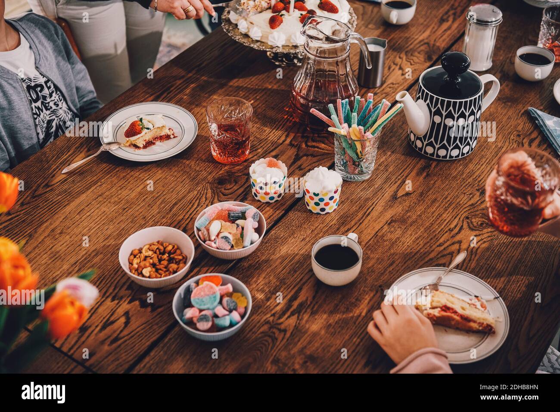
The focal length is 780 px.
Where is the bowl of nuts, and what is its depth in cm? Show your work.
Pixel: (157, 256)
Edge pixels: (119, 261), (194, 251)
Apparent size = √((194 − 119)² + (261 − 251)²) = 76 px
Physical size ≈ 12.4 cm
Depth = focal length × physical size / apparent size = 780 × 12.4 / 76 = 127.3 cm
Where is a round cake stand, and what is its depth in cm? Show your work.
Pixel: (271, 51)
Edge pixels: (224, 31), (353, 29)
Apparent size = √((353 − 224)² + (31 − 29)²) = 129 px
Physical size ≈ 27.1 cm
Depth = focal length × physical size / apparent size = 780 × 27.1 / 129 = 163.9 cm
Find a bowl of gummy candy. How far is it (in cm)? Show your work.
Pixel: (212, 306)
Edge pixels: (173, 310), (252, 302)
Apparent size = √((252 − 173)² + (310 − 302)²) = 79 px
Physical size ≈ 12.3 cm
Depth = focal length × physical size / apparent size = 780 × 12.3 / 79 = 121.4 cm
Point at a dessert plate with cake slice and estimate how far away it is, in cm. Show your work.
Pixel: (459, 312)
Edge pixels: (412, 270), (499, 347)
Apparent size = √((499 − 412)² + (347 − 270)²) = 116 px
Physical size ≈ 18.0 cm
Depth = focal length × physical size / apparent size = 780 × 18.0 / 116 = 121.0 cm
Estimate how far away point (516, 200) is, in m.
1.18
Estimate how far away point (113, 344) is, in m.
1.20
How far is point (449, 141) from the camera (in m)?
1.46
